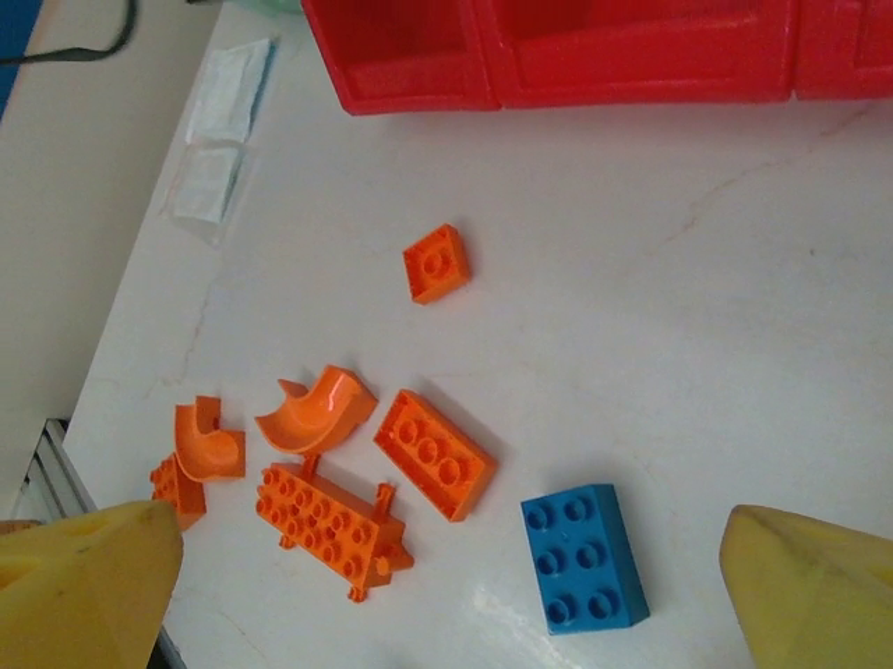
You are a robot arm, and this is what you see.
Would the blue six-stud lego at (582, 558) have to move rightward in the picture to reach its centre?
No
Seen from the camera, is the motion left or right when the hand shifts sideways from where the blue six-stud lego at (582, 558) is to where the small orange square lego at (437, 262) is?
Left
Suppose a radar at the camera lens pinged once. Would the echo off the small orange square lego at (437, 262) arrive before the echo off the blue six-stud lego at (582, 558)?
No
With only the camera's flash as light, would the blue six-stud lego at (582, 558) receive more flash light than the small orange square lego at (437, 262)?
Yes
